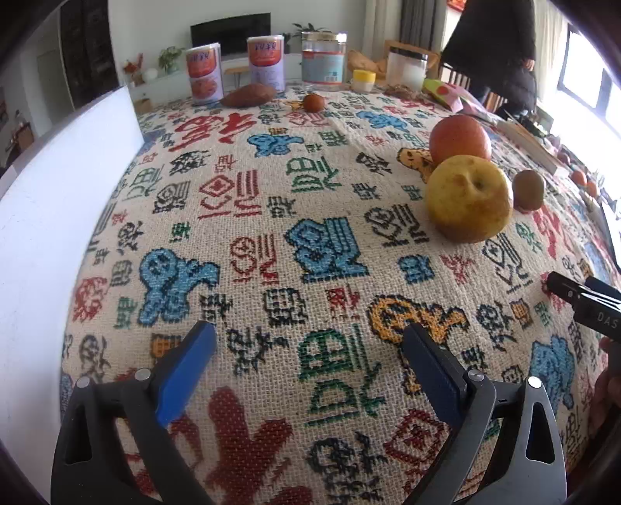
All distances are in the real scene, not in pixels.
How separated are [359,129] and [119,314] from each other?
30.2cm

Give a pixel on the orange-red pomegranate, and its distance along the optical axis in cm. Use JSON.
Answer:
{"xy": [460, 138], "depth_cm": 16.3}

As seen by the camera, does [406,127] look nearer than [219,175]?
No

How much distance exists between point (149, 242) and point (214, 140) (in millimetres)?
156

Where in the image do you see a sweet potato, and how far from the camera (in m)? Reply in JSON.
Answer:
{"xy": [248, 95], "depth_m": 0.296}

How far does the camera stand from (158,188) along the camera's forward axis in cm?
18.7

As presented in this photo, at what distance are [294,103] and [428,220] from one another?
0.29m

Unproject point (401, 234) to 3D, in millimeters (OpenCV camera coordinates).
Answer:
(65, -15, 155)

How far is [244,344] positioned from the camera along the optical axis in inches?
4.34

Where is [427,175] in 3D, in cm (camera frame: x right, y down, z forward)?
(11.6, -7.9, 20.3)

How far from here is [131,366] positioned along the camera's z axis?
0.10m

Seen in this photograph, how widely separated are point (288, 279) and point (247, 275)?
0.077 feet

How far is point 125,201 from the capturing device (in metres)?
0.18

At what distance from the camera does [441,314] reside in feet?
0.39

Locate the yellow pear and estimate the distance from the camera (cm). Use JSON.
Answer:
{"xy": [468, 198], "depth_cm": 11.9}

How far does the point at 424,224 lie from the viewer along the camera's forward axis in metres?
0.16

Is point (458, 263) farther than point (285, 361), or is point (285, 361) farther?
point (458, 263)

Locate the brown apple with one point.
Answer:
(528,189)

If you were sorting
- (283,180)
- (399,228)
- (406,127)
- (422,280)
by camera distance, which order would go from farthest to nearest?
1. (406,127)
2. (283,180)
3. (399,228)
4. (422,280)

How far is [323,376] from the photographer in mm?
102

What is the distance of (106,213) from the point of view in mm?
169
